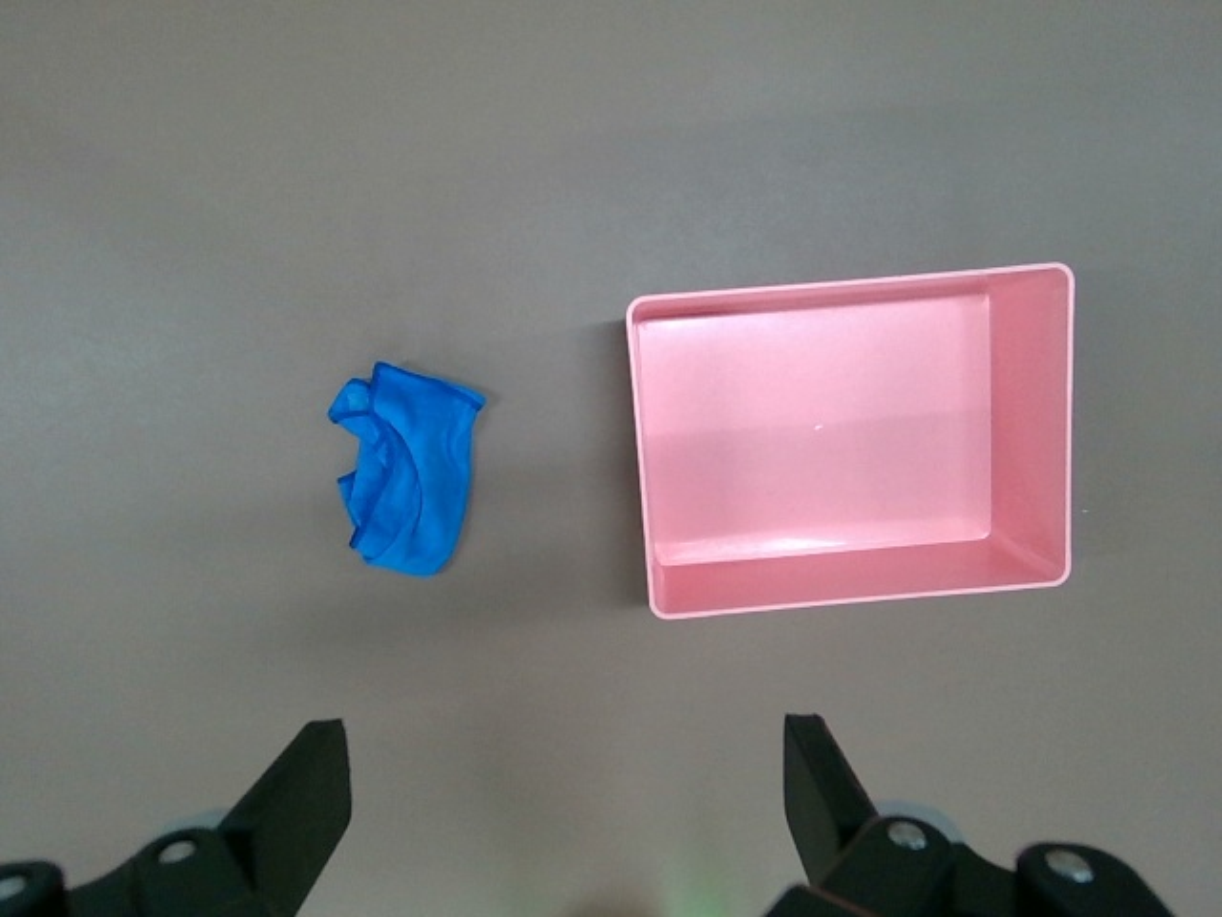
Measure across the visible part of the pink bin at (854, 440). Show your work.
Actual span ≈ 32.9 cm
Edge pixels: (641, 458), (1069, 424)
Span in pixels = sqrt((1069 - 641)^2 + (458 - 424)^2) = 429 px
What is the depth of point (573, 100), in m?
0.592
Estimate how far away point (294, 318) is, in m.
0.621
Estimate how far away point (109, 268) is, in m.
0.614
